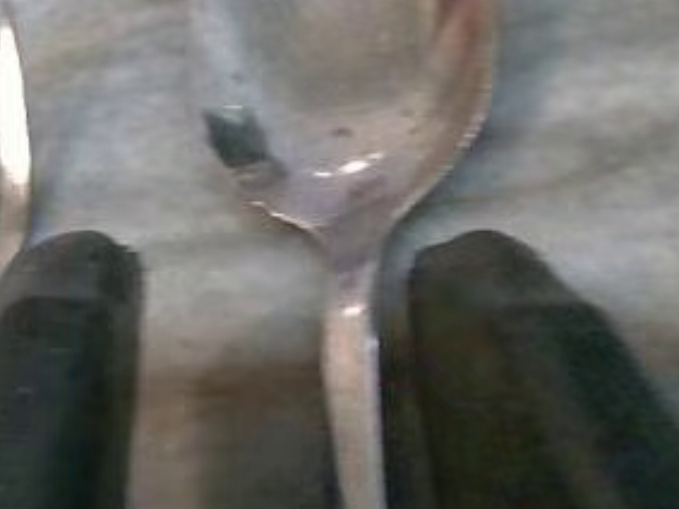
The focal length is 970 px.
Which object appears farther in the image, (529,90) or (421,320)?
(529,90)

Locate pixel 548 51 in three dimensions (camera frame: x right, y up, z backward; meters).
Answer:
(0.027, 0.026, -0.131)

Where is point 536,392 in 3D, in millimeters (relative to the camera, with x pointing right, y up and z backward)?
(15, -11, -79)

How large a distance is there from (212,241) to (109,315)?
0.043 metres

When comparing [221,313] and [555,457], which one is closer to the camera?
[555,457]

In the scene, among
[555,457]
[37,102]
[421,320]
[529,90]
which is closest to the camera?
[555,457]

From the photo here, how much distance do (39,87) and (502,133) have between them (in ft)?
0.266

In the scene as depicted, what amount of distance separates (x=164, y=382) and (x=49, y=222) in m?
0.037

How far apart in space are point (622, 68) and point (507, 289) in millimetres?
44

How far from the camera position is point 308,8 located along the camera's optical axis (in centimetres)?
13.1

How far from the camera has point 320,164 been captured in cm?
12.9

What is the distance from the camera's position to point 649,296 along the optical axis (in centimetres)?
10.8

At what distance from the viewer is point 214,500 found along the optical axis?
0.354 feet

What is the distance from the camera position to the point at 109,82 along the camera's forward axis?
157 millimetres

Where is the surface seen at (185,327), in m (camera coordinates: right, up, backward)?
(-0.019, -0.009, -0.122)

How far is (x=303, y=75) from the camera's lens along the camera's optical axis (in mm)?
130

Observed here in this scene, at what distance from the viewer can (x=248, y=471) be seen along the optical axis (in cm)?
10.8

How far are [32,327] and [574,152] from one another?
2.76 inches

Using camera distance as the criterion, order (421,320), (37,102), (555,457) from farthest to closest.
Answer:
(37,102) > (421,320) > (555,457)

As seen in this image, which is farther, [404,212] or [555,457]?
[404,212]

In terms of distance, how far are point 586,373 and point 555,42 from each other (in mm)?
63

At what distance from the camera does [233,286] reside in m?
0.124

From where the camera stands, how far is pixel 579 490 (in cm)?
7.0
